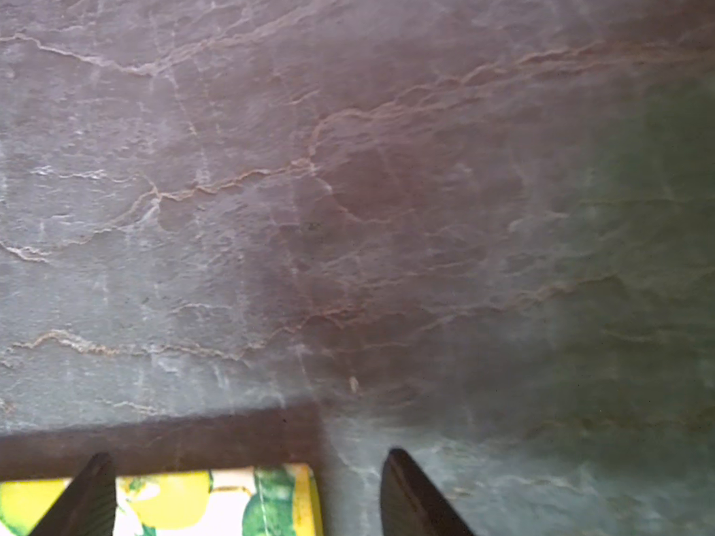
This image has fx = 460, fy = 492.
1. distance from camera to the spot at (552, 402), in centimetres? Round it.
14
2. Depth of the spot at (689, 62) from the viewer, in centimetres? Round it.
15
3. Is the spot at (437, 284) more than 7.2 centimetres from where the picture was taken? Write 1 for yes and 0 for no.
1
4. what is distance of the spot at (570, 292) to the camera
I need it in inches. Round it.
6
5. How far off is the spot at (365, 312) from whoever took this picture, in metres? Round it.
0.14
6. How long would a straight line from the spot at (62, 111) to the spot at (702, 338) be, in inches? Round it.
8
